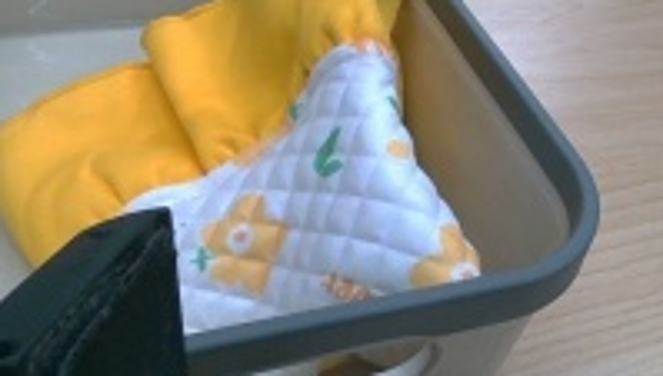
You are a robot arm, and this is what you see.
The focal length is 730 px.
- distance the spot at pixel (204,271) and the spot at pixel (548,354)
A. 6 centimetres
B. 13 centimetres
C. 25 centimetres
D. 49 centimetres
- B
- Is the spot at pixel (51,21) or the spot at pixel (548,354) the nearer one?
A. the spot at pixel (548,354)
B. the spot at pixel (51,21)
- A
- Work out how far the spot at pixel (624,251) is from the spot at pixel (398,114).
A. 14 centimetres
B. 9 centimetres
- A
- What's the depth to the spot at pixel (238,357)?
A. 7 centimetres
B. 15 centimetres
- B
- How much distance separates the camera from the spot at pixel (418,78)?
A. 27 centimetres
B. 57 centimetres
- A
